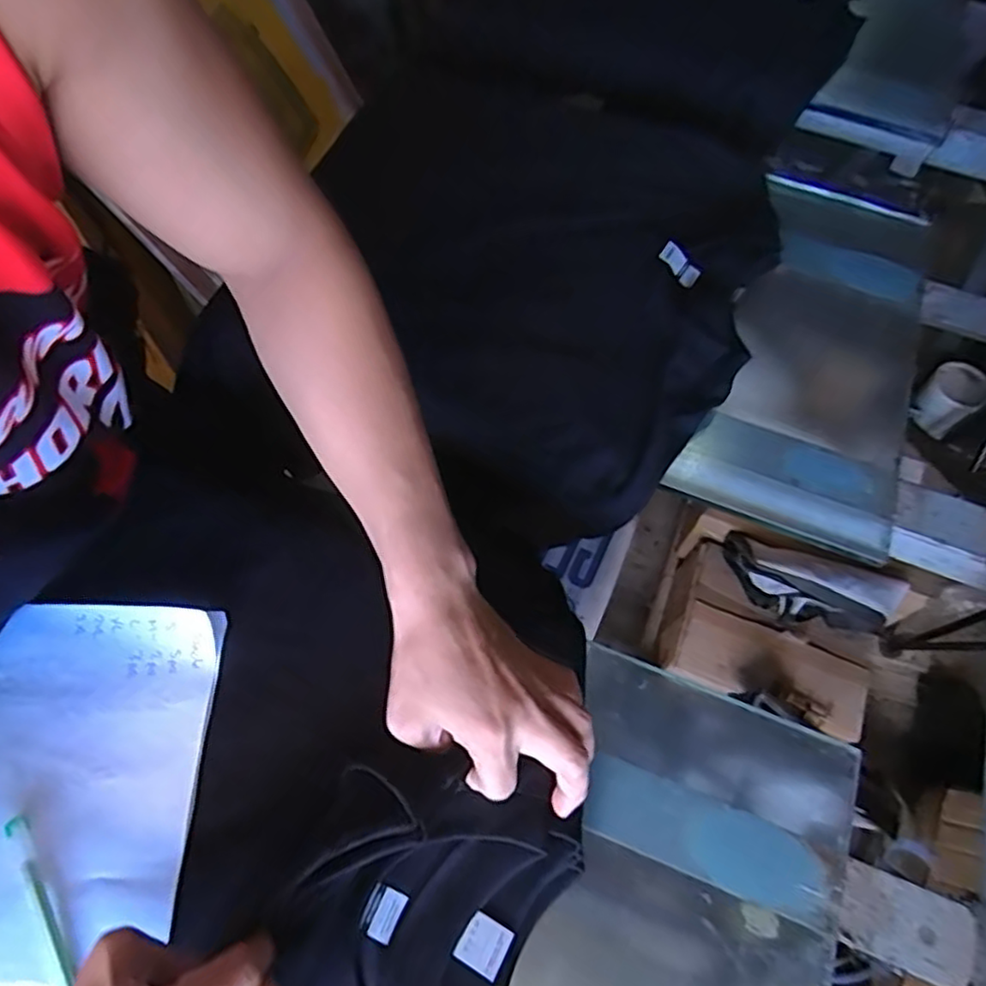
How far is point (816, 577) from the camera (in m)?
1.051
